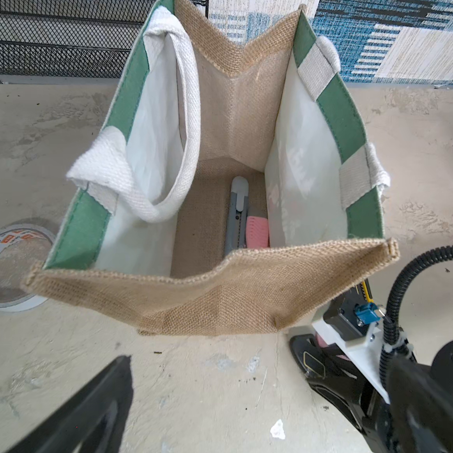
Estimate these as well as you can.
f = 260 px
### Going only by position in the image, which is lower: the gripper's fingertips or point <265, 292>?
the gripper's fingertips

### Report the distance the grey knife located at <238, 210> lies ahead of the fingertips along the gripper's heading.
11.5 in

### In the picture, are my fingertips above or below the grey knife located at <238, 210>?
below

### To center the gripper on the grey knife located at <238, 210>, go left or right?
left

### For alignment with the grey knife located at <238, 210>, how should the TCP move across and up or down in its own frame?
1.4 in left / 3.1 in down

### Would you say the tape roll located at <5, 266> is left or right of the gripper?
left

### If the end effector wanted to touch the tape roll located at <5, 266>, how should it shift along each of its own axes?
12.0 in left / 3.9 in down / 7.5 in forward

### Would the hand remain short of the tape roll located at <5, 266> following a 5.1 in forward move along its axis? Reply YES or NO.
YES

